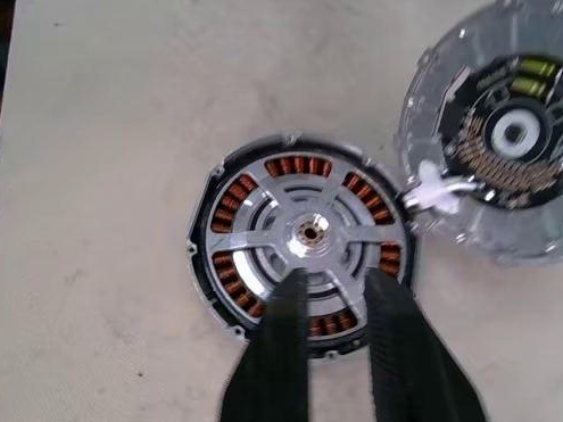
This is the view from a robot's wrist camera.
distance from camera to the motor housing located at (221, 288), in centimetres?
About 15.3 centimetres
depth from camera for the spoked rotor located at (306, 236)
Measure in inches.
About 6.8 inches
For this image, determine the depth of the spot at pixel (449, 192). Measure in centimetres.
About 16.6 centimetres
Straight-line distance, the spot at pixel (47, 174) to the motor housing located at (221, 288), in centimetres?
About 10.0 centimetres
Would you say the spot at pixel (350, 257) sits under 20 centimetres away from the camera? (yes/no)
Yes
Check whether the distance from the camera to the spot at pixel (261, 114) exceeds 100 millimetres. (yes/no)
Yes
